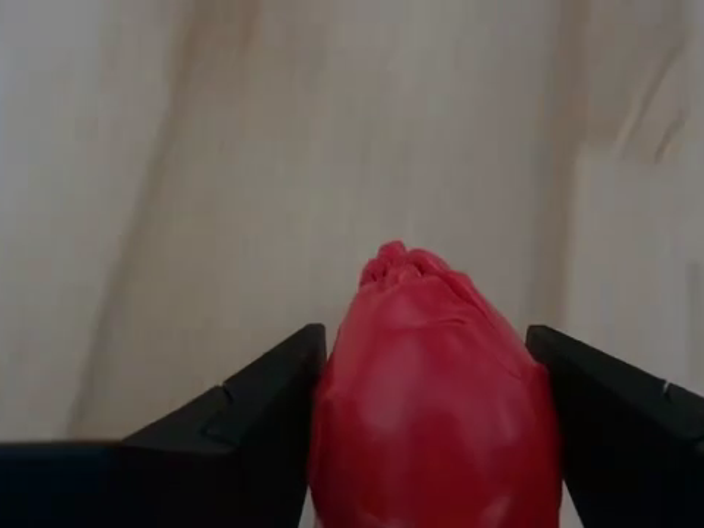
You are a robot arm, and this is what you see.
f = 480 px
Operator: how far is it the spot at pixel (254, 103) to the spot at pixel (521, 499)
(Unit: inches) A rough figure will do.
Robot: 5
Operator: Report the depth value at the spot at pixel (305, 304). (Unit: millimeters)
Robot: 142
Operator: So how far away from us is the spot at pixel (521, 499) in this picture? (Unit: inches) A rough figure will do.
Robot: 3
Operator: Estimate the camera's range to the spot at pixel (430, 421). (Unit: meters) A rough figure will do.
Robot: 0.07
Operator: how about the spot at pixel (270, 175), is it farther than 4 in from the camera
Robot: yes
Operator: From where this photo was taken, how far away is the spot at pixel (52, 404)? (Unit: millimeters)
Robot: 129
